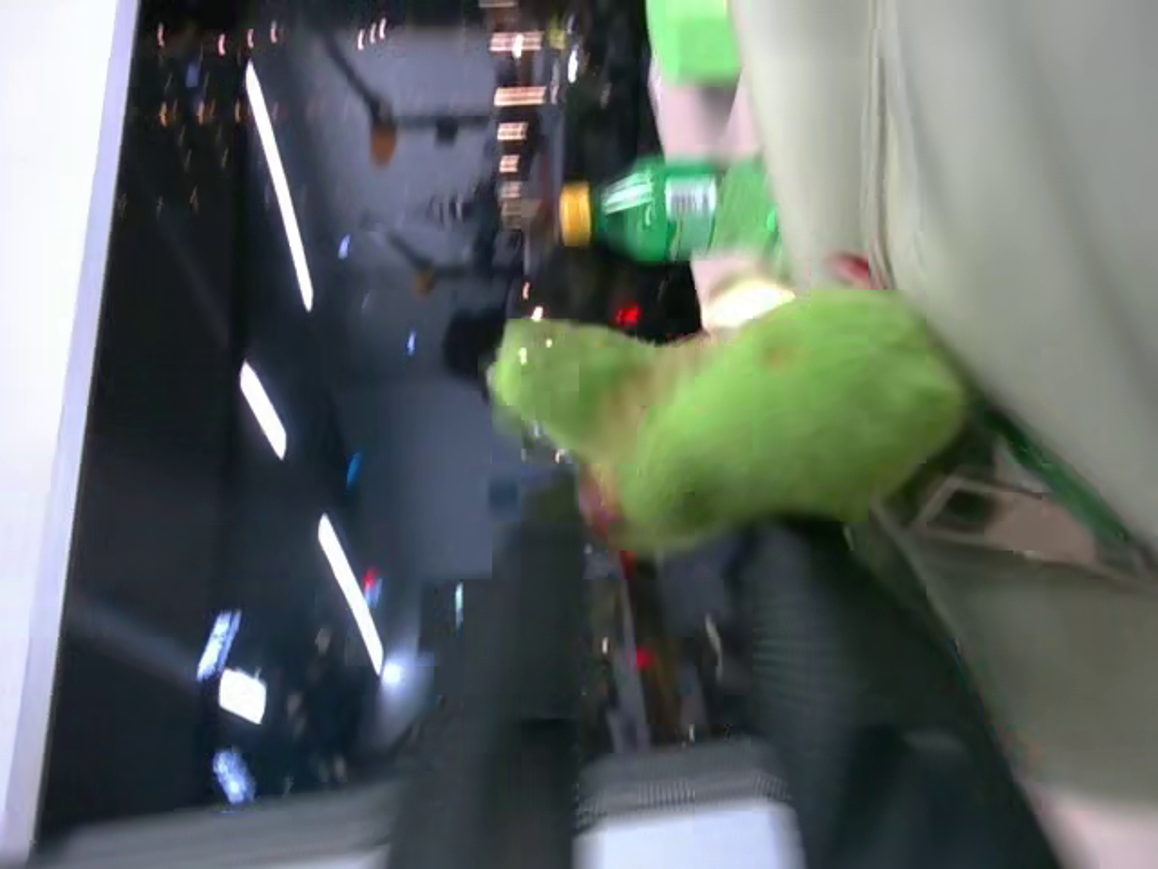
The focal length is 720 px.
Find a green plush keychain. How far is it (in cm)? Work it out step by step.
Location: (802, 415)
Edge pixels: (555, 440), (965, 397)
Size in the image = √((965 − 555)² + (440 − 397)²) = 412 px
Real size ≈ 5.0 cm
Distance from the camera = focal length × real size / size in the image = 720 × 5.0 / 412 = 8.7 cm
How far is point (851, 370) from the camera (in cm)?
7.9
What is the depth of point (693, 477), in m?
0.081
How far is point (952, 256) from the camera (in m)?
0.080
